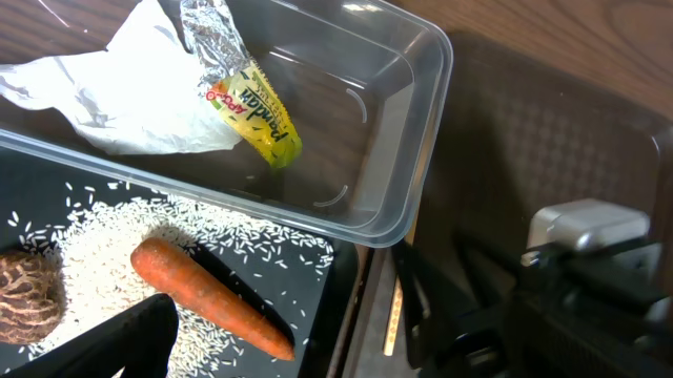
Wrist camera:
1. Range to the spot at pixel 591,118?
The spot at pixel 591,118 sits about 33.7cm away.
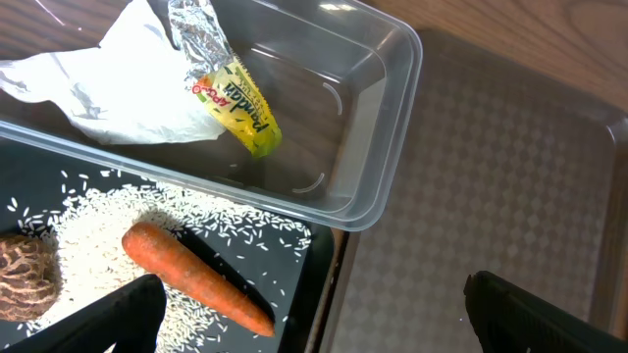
2. Range to the spot at pixel 412,94?
The spot at pixel 412,94 sits about 19.7cm away.
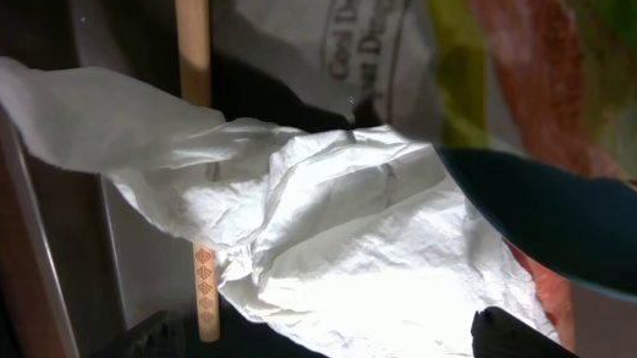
3. Range to the spot at pixel 384,108?
The spot at pixel 384,108 sits about 11.1cm away.
